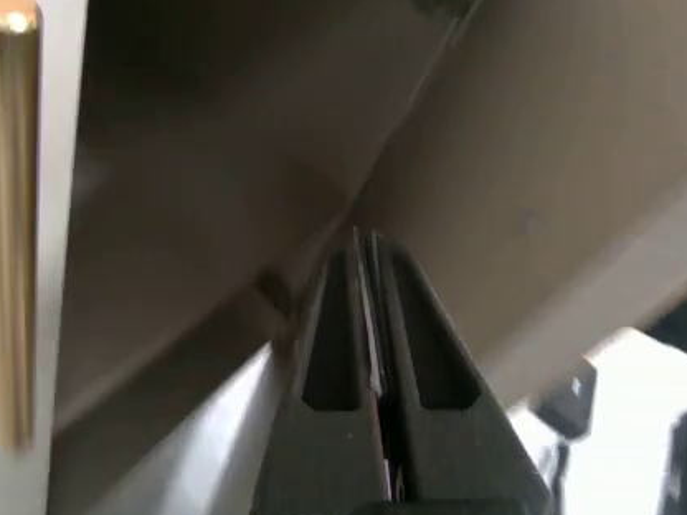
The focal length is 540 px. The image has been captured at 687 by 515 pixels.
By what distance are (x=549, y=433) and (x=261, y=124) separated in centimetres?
73.0

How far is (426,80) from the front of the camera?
48.8cm

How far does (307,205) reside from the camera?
58.3cm

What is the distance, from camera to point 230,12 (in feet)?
1.889

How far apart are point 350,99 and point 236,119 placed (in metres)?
0.147

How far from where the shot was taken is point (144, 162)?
515mm

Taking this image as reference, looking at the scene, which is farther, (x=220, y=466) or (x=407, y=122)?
(x=220, y=466)

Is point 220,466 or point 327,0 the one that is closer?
point 327,0

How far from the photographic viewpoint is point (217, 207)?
20.56 inches

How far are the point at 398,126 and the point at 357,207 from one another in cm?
9.7

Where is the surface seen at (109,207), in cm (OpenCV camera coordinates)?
(-20.1, -4.3, 45.7)

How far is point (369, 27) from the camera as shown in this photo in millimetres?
497

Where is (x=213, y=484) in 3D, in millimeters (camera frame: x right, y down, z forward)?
(-180, 315, 729)

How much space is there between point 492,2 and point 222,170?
0.296 metres

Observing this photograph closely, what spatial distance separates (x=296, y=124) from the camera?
59.3 centimetres

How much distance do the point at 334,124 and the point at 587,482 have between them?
0.809 metres

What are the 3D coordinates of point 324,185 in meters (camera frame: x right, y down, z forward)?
(-0.022, -0.080, 0.608)

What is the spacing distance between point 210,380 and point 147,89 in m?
0.379

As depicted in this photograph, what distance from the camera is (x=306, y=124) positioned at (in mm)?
585

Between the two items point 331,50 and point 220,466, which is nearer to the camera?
point 331,50

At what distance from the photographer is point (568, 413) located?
0.966 meters
